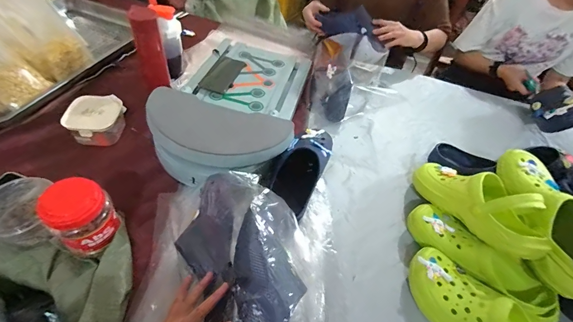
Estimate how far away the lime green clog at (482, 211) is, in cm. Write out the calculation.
Endpoints: (411, 178), (551, 243)
Real span ≈ 30.7 cm
Span in the image = √((551 − 411)² + (243 − 178)²) = 154 px
Focal length ≈ 290 px
Distance from the camera = focal length × real span ÷ span in the image = 290 × 30.7 ÷ 154 = 57.8 cm
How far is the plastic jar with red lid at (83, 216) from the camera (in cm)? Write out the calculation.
Endpoints: (52, 184), (109, 244)
Real span ≈ 14.2 cm
Span in the image = √((109 − 52)² + (244 − 184)²) = 83 px
Distance from the camera = focal length × real span ÷ span in the image = 290 × 14.2 ÷ 83 = 49.6 cm
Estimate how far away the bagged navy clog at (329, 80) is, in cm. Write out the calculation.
Endpoints: (337, 41), (327, 120)
Real span ≈ 23.4 cm
Span in the image = √((337 − 327)² + (120 − 41)²) = 80 px
Distance from the camera = focal length × real span ÷ span in the image = 290 × 23.4 ÷ 80 = 84.8 cm
